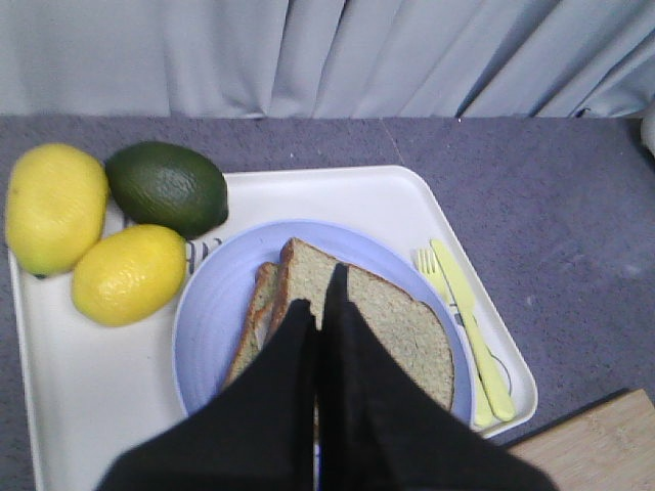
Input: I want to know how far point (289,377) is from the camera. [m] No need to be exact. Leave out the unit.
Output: 0.08
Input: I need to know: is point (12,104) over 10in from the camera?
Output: Yep
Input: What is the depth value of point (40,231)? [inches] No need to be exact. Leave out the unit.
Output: 12
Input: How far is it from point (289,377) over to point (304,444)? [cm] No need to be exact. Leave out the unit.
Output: 1
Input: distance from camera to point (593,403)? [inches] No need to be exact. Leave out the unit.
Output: 18
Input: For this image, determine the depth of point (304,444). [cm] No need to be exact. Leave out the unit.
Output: 8
